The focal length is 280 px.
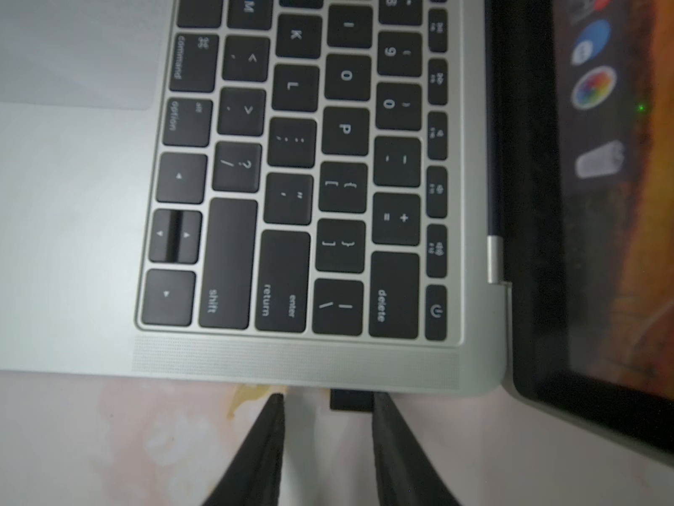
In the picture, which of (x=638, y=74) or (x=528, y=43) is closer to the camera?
(x=638, y=74)

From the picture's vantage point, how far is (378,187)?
0.320 feet

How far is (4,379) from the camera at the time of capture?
9.3 centimetres

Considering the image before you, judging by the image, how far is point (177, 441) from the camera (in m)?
0.095

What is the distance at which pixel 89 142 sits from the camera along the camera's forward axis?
0.094 meters

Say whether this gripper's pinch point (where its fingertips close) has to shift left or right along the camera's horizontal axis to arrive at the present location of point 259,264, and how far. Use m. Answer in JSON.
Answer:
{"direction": "left", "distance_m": 0.023}

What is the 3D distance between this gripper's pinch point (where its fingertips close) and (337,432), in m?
0.009

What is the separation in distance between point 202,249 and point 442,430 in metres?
0.100

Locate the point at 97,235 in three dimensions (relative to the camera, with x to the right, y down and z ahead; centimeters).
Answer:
(-8.1, -0.6, 9.2)

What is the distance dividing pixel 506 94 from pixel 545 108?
16mm

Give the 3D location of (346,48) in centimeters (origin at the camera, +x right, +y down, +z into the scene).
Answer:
(0.3, -6.9, 10.1)

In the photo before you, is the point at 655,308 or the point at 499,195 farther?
the point at 499,195

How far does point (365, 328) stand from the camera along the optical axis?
0.094m

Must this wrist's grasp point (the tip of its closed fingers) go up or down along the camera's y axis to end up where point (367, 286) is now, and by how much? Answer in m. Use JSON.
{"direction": "up", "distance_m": 0.038}

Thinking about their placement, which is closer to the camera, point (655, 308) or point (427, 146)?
point (655, 308)

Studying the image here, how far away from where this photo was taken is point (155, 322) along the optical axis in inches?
3.57

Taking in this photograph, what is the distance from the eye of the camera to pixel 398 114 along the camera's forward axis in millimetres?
100

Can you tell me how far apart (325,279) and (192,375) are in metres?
0.051

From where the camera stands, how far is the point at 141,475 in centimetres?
9.4

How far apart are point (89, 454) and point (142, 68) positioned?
0.411 feet

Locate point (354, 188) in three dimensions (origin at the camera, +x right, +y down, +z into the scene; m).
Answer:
(0.006, -0.021, 0.097)

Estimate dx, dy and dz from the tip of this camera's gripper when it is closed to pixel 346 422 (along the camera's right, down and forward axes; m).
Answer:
(0.007, 0.005, 0.003)

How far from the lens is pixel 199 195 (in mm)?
94

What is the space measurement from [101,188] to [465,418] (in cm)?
14.5

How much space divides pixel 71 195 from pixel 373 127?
10.6cm
